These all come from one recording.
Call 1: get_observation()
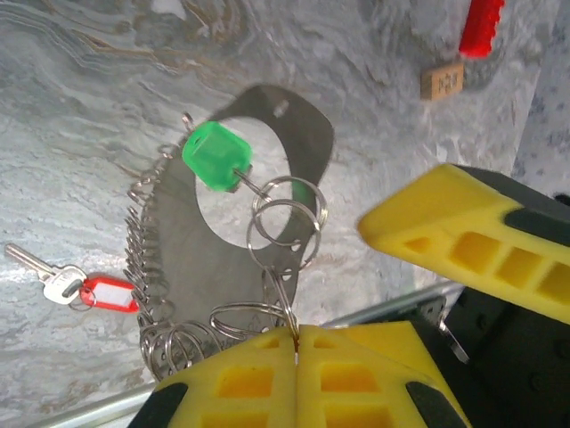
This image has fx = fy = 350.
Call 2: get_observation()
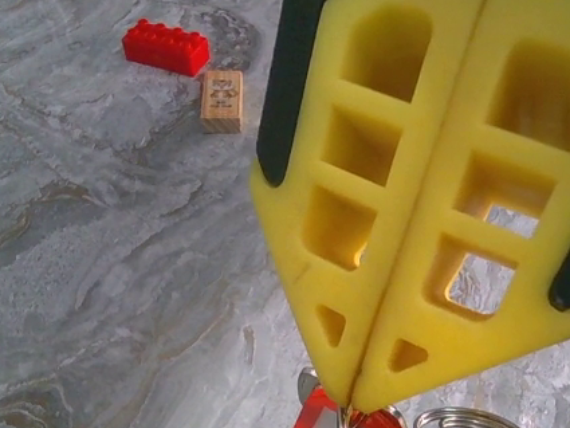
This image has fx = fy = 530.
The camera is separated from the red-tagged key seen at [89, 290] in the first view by 239 mm.
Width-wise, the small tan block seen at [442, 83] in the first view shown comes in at 34 mm.
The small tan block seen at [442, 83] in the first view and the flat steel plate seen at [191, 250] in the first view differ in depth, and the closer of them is the flat steel plate.
